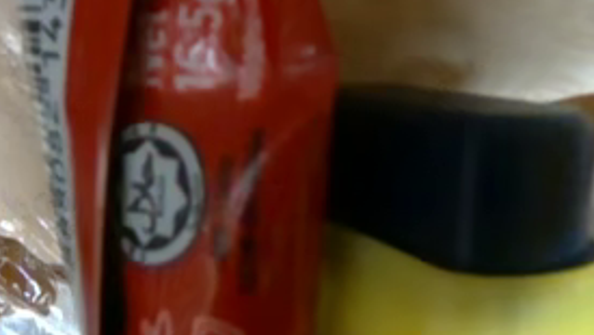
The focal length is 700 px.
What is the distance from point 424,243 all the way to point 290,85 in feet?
0.055

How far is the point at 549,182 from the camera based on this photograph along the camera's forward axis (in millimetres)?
54

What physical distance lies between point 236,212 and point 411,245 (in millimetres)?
15

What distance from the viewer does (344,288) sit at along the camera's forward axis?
0.062m

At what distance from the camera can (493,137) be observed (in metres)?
0.054

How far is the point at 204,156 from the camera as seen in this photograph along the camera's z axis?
0.057m

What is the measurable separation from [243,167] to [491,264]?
0.021 metres

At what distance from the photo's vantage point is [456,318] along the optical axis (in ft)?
0.182

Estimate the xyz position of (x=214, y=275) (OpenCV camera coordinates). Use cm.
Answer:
(-0.7, 0.9, 5.9)

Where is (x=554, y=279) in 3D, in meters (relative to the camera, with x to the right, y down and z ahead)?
(0.021, 0.009, 0.055)

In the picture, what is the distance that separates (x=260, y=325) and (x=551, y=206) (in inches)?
1.03

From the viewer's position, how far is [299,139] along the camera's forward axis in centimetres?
5.8

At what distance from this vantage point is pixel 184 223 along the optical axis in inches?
2.32

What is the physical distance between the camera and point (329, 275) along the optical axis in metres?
0.063

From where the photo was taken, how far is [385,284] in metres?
0.059

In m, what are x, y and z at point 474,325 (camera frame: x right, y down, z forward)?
(0.014, 0.013, 0.055)
